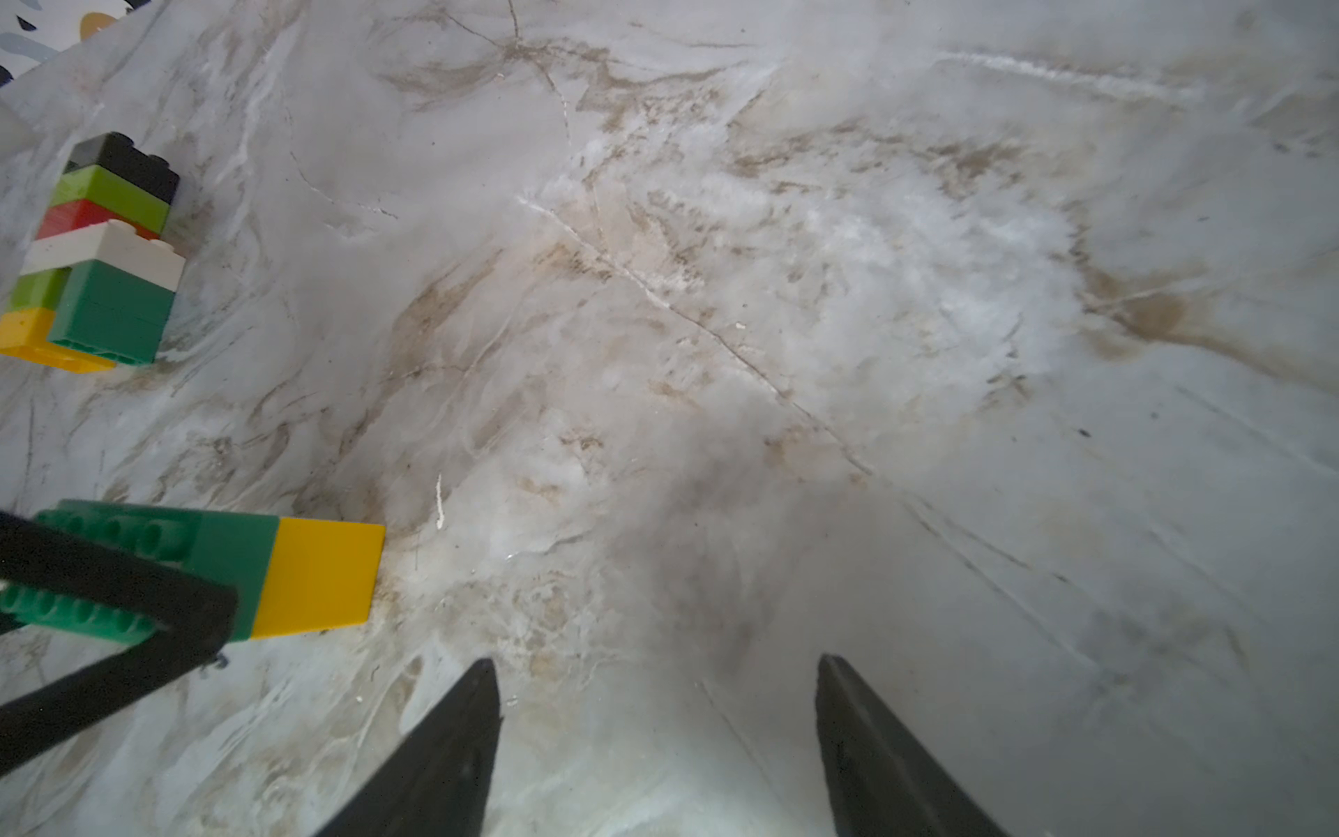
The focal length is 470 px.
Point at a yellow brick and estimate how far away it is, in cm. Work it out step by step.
Location: (328, 556)
Opposite edges: (267, 571), (372, 592)
Apparent size = √((372 − 267)² + (592 − 571)²) = 107 px
Real size ≈ 3.3 cm
Depth = focal length × real size / apparent size = 470 × 3.3 / 107 = 14.5 cm
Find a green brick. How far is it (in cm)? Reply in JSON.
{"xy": [114, 187], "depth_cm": 25.2}
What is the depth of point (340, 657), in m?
0.164
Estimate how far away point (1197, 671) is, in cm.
10.1
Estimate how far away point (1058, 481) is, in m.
0.116
